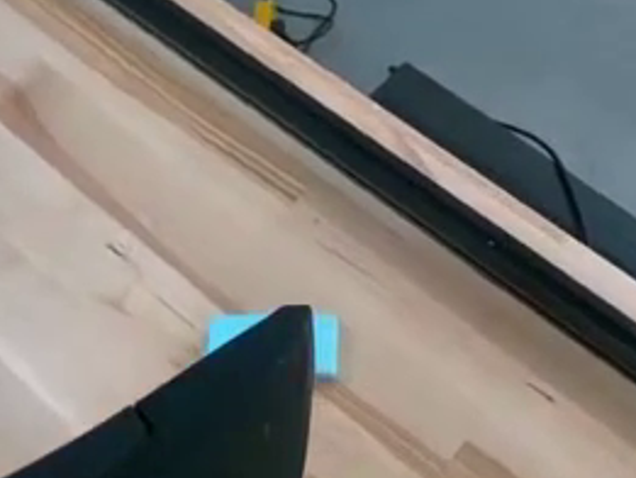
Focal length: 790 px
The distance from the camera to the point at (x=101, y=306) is 43.2 centimeters.
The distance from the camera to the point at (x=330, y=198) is 43.9 centimeters.
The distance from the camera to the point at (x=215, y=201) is 44.7 centimeters.
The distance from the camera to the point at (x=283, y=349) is 9.1 centimeters.
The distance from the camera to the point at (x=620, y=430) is 37.2 centimeters.
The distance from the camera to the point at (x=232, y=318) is 41.1 centimeters.
